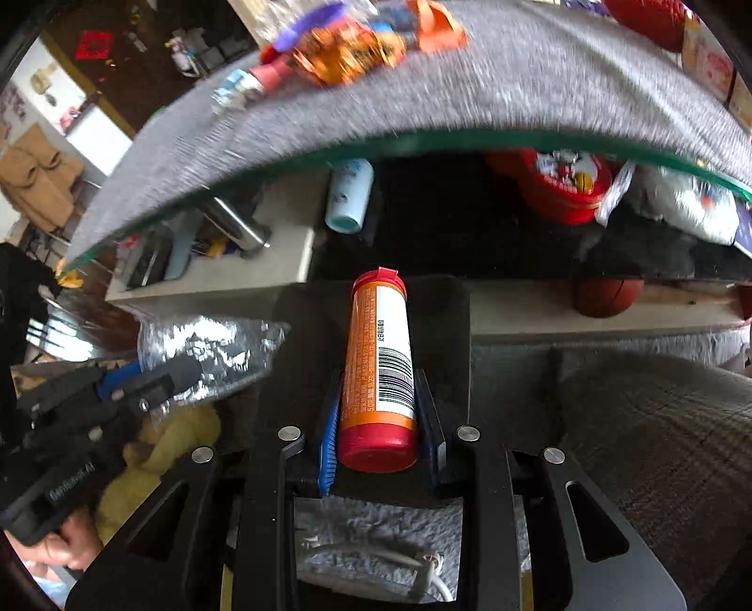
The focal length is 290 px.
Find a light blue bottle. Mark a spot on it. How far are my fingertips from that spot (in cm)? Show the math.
Where the fingertips would meet: pixel (377, 389), depth ≈ 12.9 cm
Light blue bottle: pixel (350, 198), depth ≈ 28.6 cm
Forward = object depth − fingertip depth = 28.6 − 12.9 = 15.7 cm
Right of the fingertips ≈ -2.7 cm
Down from the fingertips ≈ -15.2 cm
Distance = √(forward² + right² + down²) = √(15.7² + (-2.7)² + (-15.2)²) = 22.0 cm
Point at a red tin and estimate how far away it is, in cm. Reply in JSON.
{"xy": [564, 184], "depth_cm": 21.3}
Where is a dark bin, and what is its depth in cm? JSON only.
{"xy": [447, 339], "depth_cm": 22.6}
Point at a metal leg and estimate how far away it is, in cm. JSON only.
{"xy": [234, 225], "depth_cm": 28.9}
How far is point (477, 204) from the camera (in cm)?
28.5
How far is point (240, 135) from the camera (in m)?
0.149
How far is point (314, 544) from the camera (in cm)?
37.5
